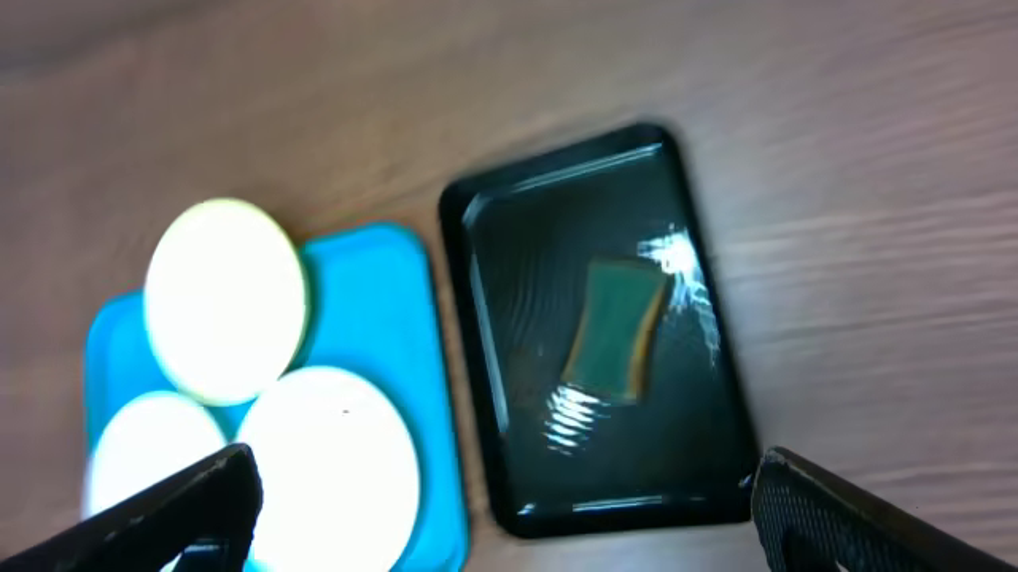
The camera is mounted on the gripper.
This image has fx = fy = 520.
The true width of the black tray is 191 millimeters.
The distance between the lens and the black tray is 378 millimeters.
